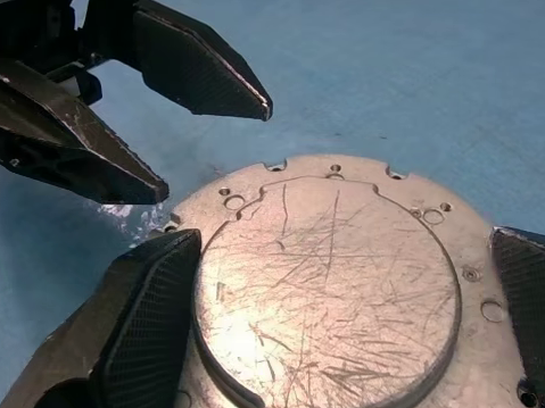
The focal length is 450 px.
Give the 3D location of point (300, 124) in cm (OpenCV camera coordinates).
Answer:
(1.4, -3.9, 21.9)

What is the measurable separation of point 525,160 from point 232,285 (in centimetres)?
14.2

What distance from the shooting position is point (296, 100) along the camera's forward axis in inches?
9.23

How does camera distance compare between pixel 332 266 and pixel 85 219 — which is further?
pixel 85 219

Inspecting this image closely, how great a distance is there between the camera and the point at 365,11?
0.964 ft

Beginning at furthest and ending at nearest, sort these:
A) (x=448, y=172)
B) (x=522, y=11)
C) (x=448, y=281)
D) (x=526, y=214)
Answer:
1. (x=522, y=11)
2. (x=448, y=172)
3. (x=526, y=214)
4. (x=448, y=281)

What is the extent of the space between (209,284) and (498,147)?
0.482 feet

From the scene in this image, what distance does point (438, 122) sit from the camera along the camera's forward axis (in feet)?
0.665

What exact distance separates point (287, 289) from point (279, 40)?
22.8 cm

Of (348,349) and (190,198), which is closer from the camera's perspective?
(348,349)

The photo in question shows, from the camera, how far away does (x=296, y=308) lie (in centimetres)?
9.0

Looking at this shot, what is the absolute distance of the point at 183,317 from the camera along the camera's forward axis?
91 mm

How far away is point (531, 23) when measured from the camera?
24.8 cm

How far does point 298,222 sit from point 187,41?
66 mm

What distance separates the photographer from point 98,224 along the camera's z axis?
19.4 centimetres

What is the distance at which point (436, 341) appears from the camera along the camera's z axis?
0.082m

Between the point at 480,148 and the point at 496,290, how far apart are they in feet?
0.366

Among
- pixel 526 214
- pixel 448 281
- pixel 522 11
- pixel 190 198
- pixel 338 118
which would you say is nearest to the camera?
pixel 448 281

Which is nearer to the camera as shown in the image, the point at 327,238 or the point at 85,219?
the point at 327,238

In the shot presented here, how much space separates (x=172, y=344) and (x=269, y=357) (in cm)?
1.8

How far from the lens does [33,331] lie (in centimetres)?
16.2

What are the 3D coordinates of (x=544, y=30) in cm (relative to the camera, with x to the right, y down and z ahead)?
(15.2, -9.8, 24.1)

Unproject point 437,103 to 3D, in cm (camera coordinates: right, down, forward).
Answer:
(7.9, -4.8, 21.2)
